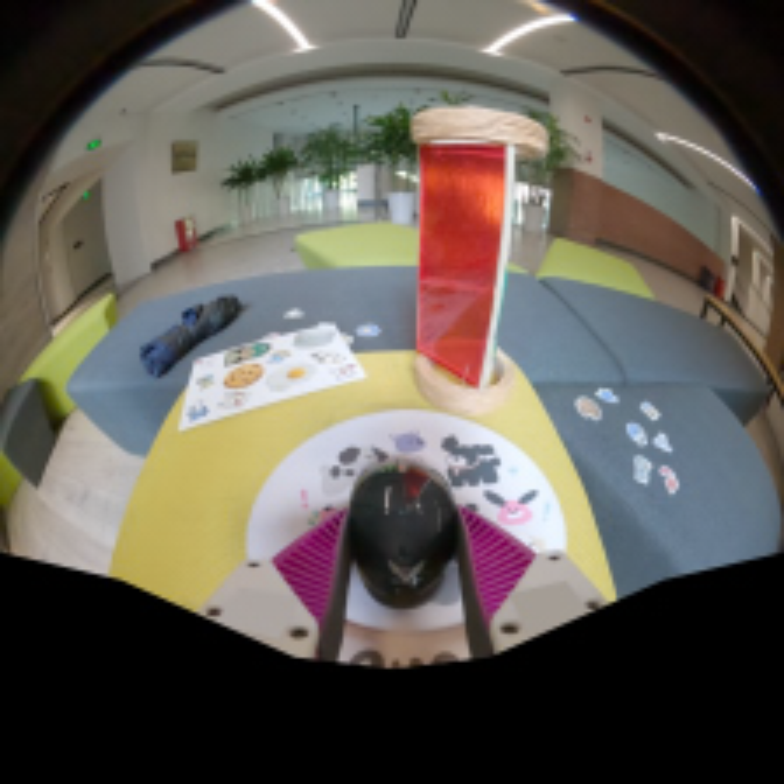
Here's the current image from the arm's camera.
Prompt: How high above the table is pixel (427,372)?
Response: 2.3 cm

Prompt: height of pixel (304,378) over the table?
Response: 0.0 cm

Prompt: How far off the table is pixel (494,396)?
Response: 1.6 cm

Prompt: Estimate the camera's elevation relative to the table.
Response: 19.6 cm

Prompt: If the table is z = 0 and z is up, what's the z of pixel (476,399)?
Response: 1.6 cm

